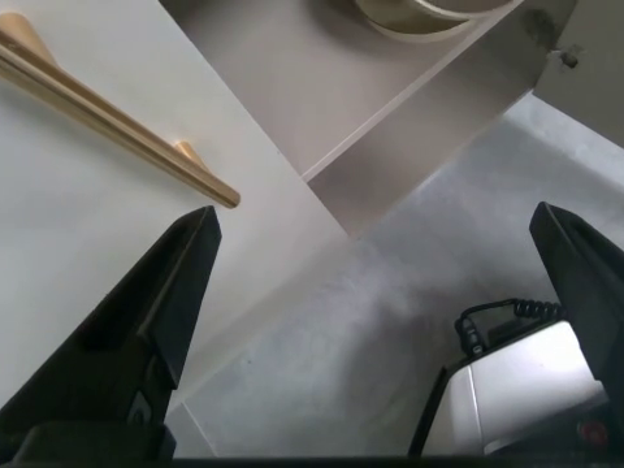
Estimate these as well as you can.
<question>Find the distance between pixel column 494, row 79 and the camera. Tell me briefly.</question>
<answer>The camera is separated from pixel column 494, row 79 by 64.6 centimeters.</answer>
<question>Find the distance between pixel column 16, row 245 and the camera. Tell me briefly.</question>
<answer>The camera is separated from pixel column 16, row 245 by 20.3 centimeters.</answer>
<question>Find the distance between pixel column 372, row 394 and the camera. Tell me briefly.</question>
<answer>The camera is separated from pixel column 372, row 394 by 70.4 centimeters.</answer>
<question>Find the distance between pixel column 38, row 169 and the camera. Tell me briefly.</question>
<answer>The camera is separated from pixel column 38, row 169 by 17.8 centimeters.</answer>
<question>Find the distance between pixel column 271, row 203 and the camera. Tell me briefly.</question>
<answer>The camera is separated from pixel column 271, row 203 by 33.8 centimeters.</answer>
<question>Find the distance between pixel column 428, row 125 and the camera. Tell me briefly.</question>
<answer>The camera is separated from pixel column 428, row 125 by 64.6 centimeters.</answer>
